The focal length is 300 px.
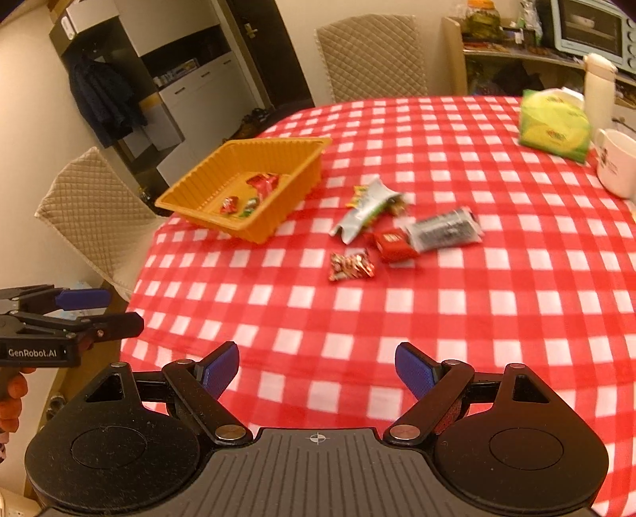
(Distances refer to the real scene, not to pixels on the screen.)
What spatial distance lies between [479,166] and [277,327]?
37.4 centimetres

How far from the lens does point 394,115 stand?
557mm

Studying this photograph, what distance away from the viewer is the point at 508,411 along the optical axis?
5.8 centimetres

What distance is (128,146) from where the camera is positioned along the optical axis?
1941 millimetres

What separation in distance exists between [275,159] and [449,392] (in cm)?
51.0

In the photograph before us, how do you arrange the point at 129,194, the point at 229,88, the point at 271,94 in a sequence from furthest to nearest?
the point at 271,94
the point at 229,88
the point at 129,194

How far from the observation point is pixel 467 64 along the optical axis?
3.152 ft

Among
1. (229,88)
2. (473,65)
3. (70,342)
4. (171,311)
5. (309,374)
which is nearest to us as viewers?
(70,342)

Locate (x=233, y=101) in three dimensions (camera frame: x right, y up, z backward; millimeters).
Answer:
(-857, 1741, -2538)

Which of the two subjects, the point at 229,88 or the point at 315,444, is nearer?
the point at 315,444

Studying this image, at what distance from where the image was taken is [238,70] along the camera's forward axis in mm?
2518

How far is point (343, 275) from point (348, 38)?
44.76 inches

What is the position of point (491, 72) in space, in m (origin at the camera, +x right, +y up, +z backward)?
(0.799, 0.934, -0.955)

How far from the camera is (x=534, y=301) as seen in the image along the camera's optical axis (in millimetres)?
241

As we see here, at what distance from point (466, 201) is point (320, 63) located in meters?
1.294

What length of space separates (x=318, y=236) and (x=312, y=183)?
112 mm

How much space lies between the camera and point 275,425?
0.250 metres

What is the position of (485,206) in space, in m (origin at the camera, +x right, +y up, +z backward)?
(0.214, 0.087, -0.331)

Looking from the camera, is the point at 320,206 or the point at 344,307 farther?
the point at 320,206

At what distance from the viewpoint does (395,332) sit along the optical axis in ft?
0.901

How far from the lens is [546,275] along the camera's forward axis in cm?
25.1

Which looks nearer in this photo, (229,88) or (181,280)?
(181,280)

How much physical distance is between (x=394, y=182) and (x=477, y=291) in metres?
0.215
